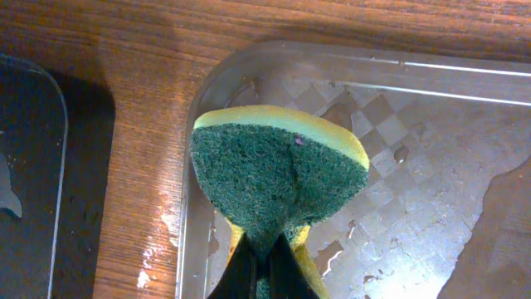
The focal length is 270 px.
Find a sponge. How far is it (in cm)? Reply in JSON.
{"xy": [280, 162], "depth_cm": 7.7}
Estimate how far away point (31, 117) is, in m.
0.178
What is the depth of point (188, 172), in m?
0.165
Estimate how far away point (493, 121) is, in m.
0.135
